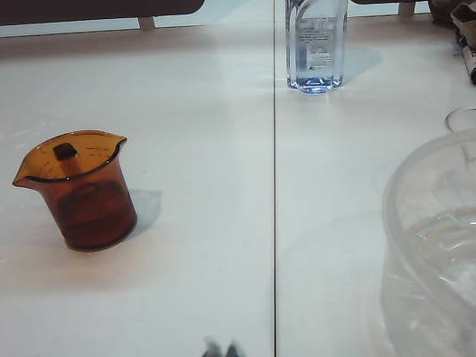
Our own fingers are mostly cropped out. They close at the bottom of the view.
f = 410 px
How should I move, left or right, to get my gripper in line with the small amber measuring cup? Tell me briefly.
For the small amber measuring cup, it's left.
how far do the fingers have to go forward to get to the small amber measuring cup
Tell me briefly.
Looks like 17.5 centimetres.
